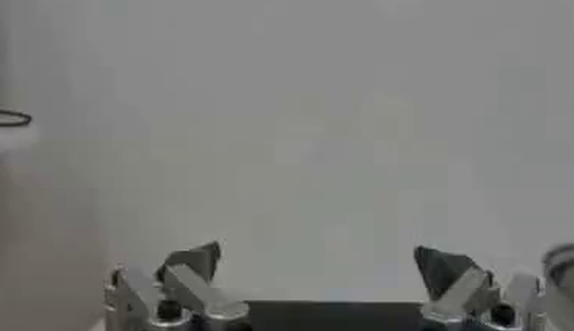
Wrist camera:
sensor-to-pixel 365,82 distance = 631 mm.
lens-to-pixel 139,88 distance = 697 mm.
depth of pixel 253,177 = 687 mm.
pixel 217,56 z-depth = 665 mm.
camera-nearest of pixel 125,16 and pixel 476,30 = Pixel 476,30.
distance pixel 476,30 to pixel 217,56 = 327 mm.
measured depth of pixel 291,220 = 687 mm.
